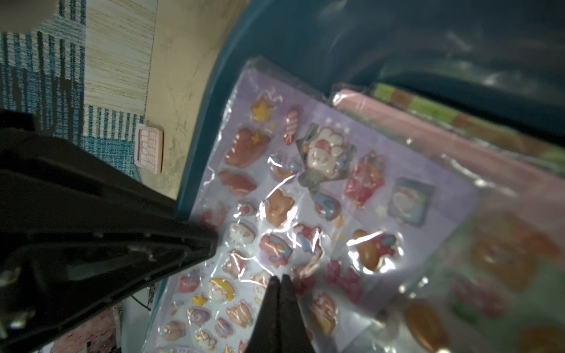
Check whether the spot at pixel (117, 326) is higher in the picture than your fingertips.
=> No
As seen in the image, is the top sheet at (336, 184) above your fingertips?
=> Yes
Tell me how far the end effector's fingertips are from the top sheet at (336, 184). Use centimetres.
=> About 5.4 centimetres
